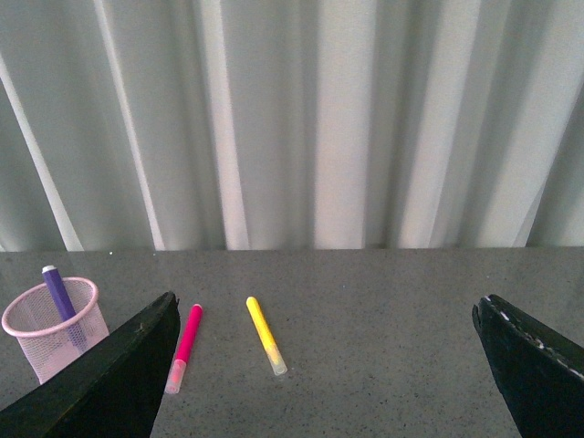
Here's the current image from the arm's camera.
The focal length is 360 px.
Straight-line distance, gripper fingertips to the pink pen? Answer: ~378 mm.
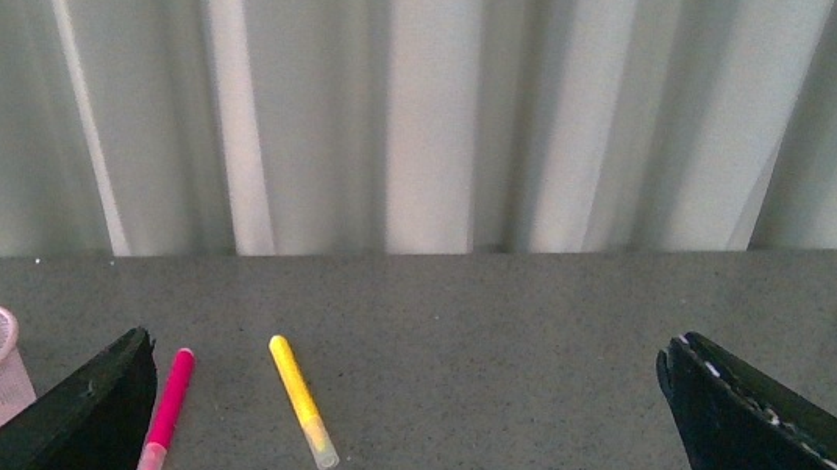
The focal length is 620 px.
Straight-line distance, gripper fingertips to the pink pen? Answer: ~387 mm.
